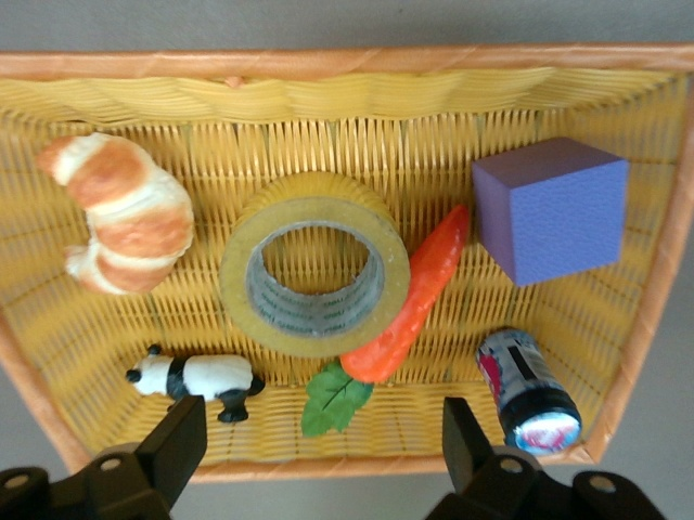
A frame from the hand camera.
With respect to the croissant, the tape is positioned to the right in the frame.
Toward the tape, the croissant must move in the image in this vertical direction: down.
